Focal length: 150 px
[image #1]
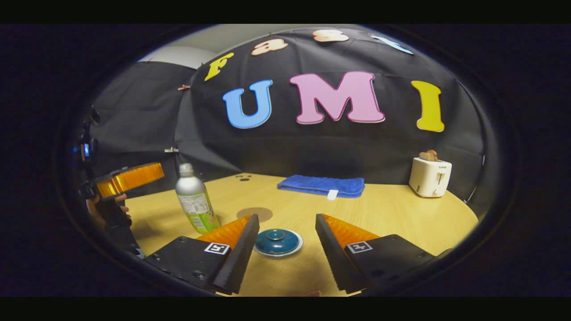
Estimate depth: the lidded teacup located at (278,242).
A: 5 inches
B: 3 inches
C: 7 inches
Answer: C: 7 inches
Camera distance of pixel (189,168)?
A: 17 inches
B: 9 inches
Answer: B: 9 inches
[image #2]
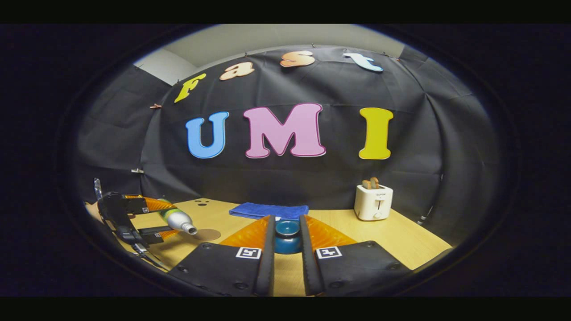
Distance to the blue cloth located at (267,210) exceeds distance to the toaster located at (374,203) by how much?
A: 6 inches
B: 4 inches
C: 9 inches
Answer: C: 9 inches
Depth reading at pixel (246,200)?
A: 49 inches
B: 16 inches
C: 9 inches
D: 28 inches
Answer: D: 28 inches
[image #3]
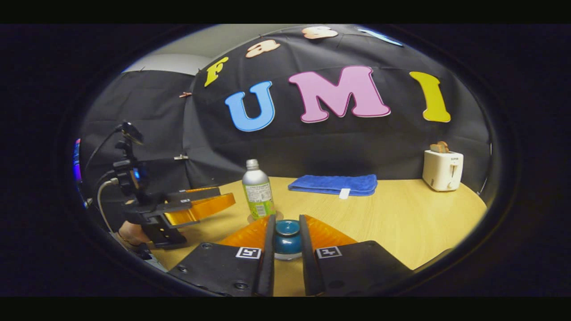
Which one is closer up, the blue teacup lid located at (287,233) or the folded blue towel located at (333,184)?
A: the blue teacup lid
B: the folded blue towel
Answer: A: the blue teacup lid
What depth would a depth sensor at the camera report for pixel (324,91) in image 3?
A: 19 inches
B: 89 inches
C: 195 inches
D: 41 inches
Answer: A: 19 inches
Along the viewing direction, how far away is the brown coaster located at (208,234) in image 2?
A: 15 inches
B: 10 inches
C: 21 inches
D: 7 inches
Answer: A: 15 inches
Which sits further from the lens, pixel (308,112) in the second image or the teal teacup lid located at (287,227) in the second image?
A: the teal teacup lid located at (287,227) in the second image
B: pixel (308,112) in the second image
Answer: B: pixel (308,112) in the second image
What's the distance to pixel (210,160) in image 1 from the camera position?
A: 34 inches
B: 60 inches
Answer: A: 34 inches
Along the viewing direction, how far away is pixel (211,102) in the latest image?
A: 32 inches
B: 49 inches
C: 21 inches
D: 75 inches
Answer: A: 32 inches
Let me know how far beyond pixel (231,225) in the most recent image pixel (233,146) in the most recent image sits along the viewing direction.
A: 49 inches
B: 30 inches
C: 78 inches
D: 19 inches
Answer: D: 19 inches
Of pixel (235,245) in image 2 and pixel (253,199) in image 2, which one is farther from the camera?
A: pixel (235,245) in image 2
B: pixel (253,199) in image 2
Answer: B: pixel (253,199) in image 2
